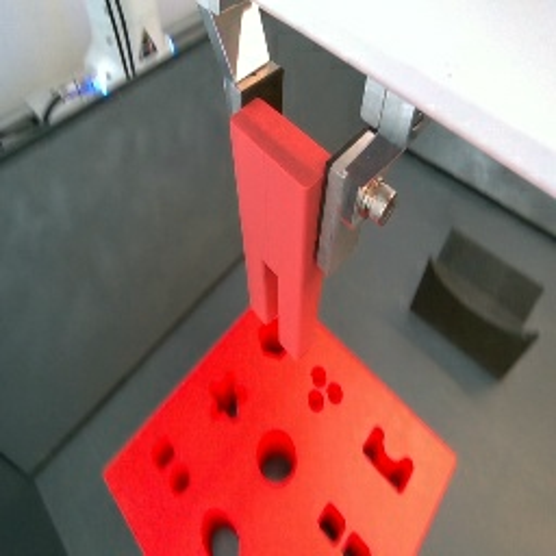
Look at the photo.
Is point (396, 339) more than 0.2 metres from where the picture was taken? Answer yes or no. yes
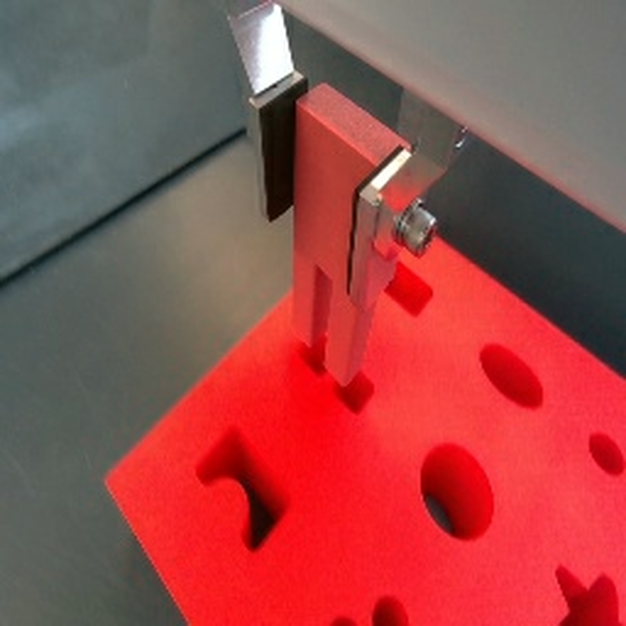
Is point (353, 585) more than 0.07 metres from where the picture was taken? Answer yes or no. yes
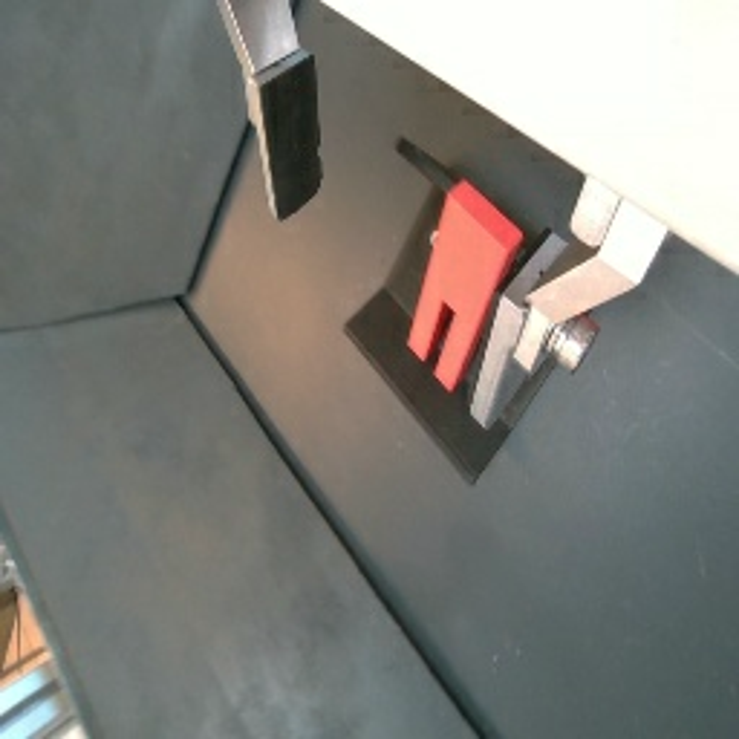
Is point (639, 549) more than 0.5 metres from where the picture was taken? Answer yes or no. no
